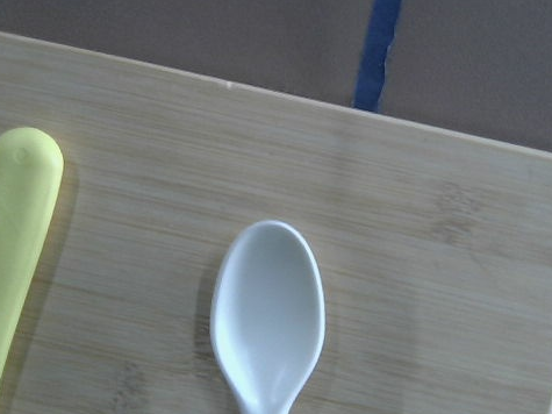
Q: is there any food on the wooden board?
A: No, there's no food on the board.
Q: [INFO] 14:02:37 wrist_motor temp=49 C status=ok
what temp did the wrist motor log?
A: 49 C
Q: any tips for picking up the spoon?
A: Grip it gently by the handle.
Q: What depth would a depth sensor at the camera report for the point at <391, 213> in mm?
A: Roughly 170 mm from the viewpoint.
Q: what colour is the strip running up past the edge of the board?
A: The strip is blue.
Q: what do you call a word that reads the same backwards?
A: A palindrome.
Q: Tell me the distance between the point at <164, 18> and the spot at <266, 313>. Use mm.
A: Roughly 101 mm.
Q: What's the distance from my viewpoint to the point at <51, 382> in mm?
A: It's about 170 mm away.
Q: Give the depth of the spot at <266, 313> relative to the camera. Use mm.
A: Looks like 164 mm.
